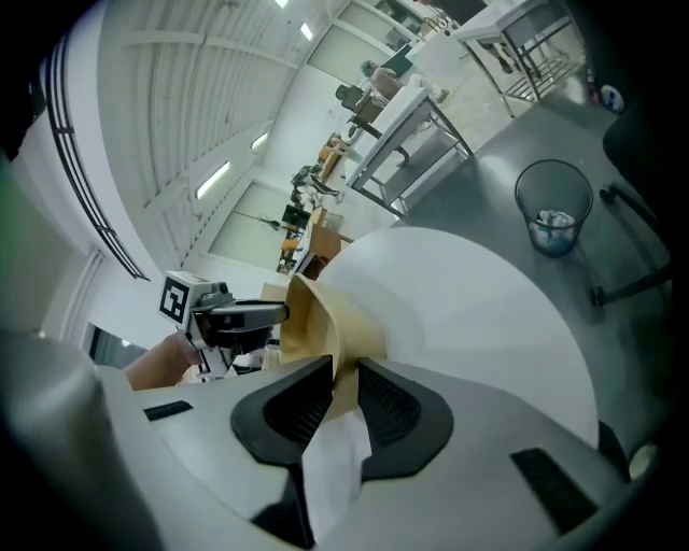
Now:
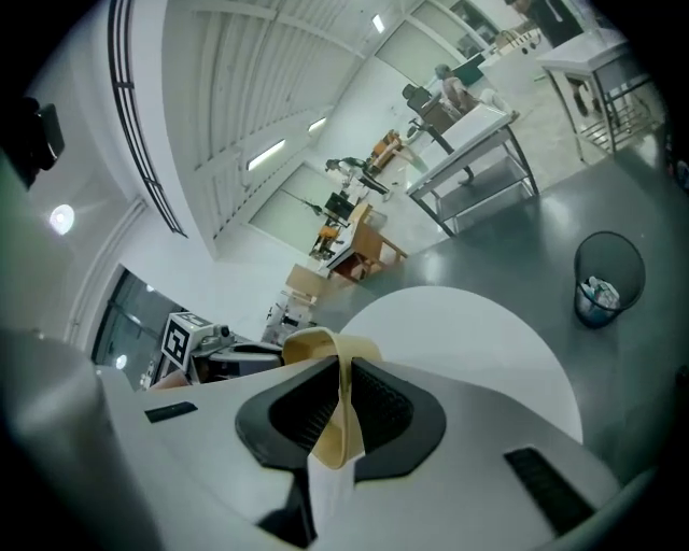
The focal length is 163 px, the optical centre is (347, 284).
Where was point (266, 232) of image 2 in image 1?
[228, 258]
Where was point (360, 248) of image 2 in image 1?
[319, 250]
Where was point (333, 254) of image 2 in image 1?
[295, 262]
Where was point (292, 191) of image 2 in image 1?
[246, 211]
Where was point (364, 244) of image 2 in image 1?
[322, 246]
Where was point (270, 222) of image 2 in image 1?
[230, 247]
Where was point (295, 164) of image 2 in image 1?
[244, 184]
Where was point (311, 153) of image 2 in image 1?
[259, 170]
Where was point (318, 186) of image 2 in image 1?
[271, 202]
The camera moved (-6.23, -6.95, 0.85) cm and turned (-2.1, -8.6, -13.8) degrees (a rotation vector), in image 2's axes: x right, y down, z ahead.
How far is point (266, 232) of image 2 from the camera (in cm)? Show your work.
Match in image 1: (228, 258)
Lens distortion: too large to triangulate
Depth ≈ 397.9 cm
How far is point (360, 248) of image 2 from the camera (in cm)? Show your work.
Match in image 1: (319, 250)
Lens distortion: small
With the camera's turn undone = (319, 250) rotated by (2.1, 8.6, 13.8) degrees = (353, 241)
Shift in x = 353 - 360 = -7 px, too small to triangulate
Depth ≈ 148.7 cm
